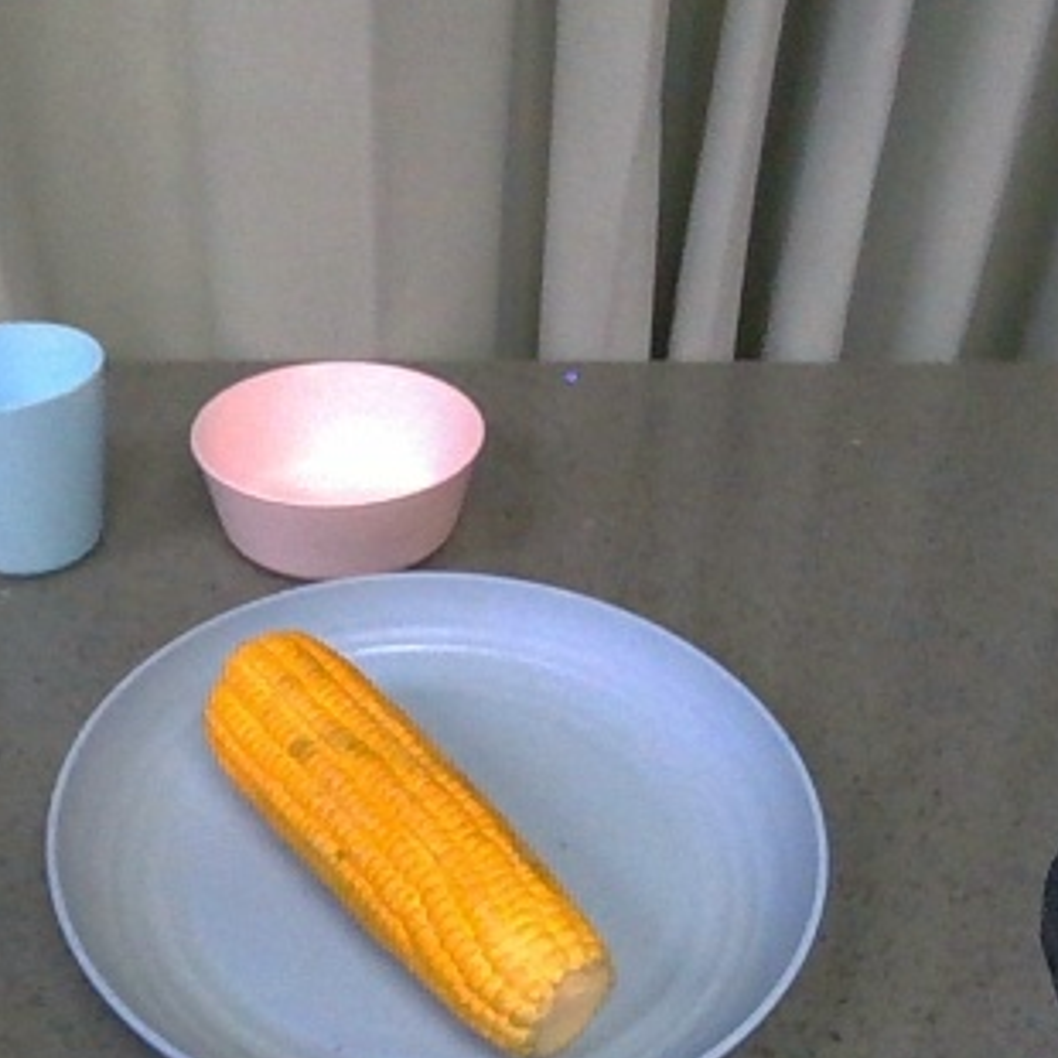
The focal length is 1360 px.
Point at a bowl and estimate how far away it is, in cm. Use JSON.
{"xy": [339, 462], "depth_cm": 60.1}
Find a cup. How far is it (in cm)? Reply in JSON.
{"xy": [5, 503], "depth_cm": 52.4}
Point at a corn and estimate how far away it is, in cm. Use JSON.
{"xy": [339, 769], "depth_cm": 38.5}
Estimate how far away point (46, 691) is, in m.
0.491
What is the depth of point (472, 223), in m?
0.694
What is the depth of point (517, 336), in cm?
73.5
